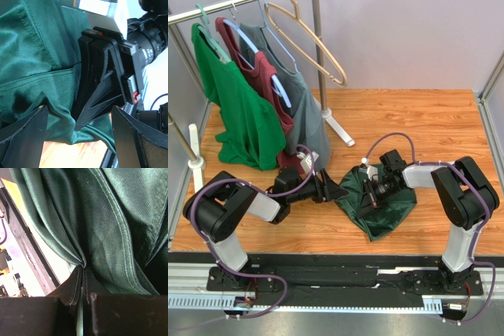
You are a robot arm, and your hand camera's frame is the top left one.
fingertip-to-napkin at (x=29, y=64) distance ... 7.9 cm
